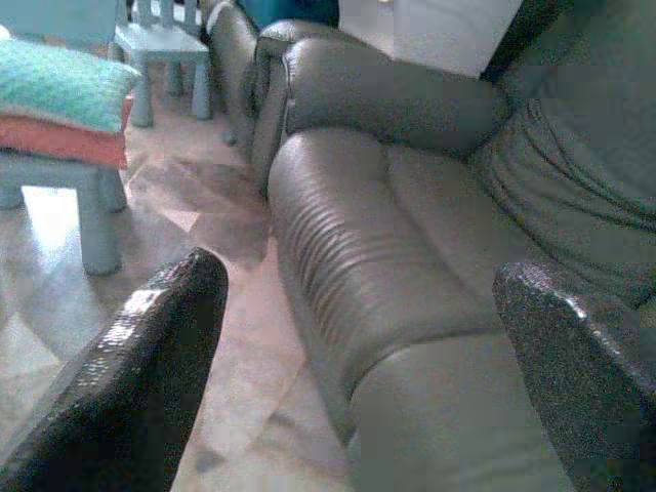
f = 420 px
Which is closer to where the photo was taken from, the teal pillow near x=56, y=83 or the pale blue chair near x=87, y=210?
[A] the pale blue chair [B] the teal pillow
[B] the teal pillow
Depth to the coral cushion near x=62, y=138, please.
[A] 1.409 m [B] 3.802 m [C] 0.858 m [D] 2.315 m
[C] 0.858 m
Is the sofa near x=410, y=267 more distant from the camera than 1.3 m?
[A] No [B] Yes
[A] No
